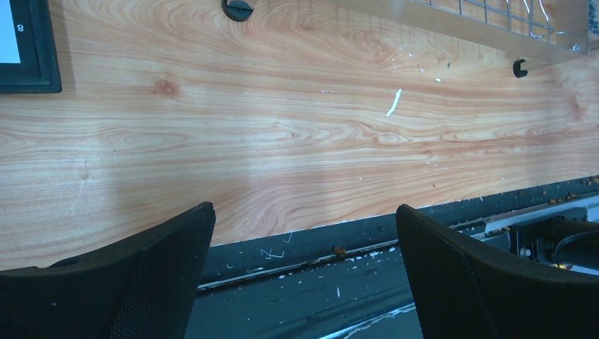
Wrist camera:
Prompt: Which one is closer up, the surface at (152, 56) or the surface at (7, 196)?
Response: Looks like the surface at (7, 196).

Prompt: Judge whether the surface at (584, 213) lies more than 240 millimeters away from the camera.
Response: Yes

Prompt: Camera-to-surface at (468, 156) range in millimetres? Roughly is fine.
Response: The camera is 357 millimeters from the surface at (468, 156).

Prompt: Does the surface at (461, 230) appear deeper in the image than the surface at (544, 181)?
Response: No

